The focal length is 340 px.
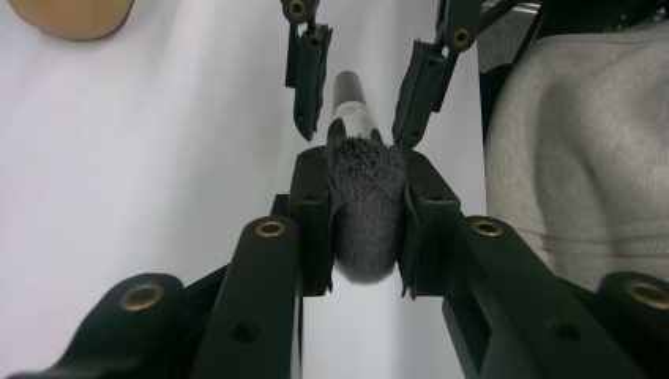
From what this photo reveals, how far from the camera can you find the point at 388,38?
258mm

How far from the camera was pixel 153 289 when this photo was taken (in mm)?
61

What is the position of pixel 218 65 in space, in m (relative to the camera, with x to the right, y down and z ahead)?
(-0.081, -0.087, 0.239)

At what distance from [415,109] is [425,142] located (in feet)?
0.356

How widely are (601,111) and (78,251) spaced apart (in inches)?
13.18

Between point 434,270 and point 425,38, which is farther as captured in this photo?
point 425,38

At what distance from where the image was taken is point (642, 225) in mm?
185

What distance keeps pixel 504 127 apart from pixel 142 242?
267 mm

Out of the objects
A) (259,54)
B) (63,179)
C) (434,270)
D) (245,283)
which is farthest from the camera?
(259,54)

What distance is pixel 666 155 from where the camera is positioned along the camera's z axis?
18.4cm

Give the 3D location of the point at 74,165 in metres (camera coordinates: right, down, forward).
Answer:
(-0.159, -0.015, 0.208)

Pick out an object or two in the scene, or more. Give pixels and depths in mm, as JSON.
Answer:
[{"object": "makeup brush", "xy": [363, 207], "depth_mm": 88}]

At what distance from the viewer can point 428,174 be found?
95 mm

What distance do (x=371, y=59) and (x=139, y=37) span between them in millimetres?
167

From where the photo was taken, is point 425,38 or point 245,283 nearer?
point 245,283

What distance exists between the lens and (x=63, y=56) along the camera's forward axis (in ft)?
0.764

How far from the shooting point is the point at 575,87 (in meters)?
0.253

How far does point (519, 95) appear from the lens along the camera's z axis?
0.278 meters
